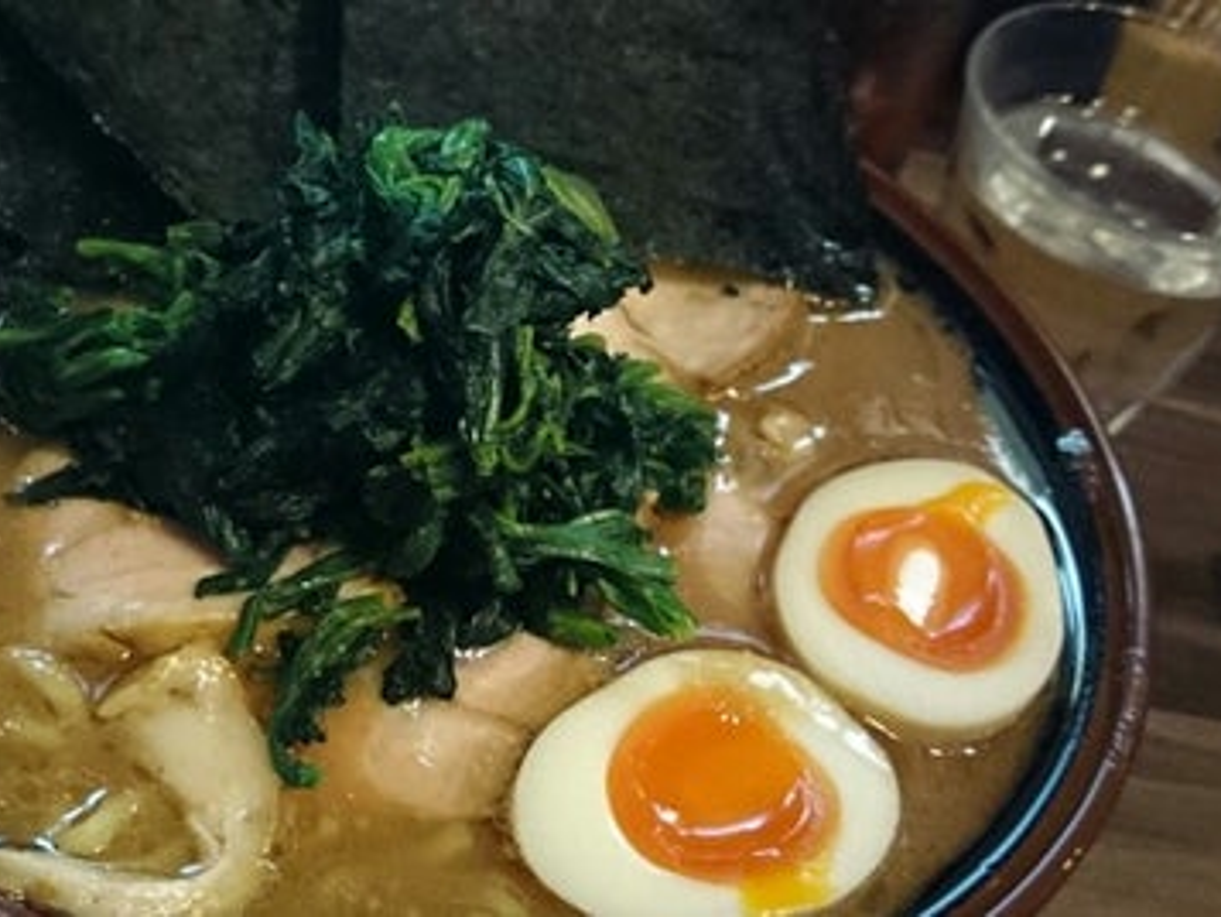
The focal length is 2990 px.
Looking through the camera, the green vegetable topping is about 425 millimetres away.
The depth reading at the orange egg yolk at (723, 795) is 430 millimetres.
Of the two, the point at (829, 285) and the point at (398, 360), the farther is the point at (829, 285).
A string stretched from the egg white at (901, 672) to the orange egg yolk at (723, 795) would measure 38 millimetres.
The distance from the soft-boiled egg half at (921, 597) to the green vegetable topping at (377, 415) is 95 millimetres.
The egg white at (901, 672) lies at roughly 449 millimetres from the camera.
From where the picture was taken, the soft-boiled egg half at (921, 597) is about 460 millimetres away.
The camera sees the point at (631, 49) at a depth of 483 millimetres.
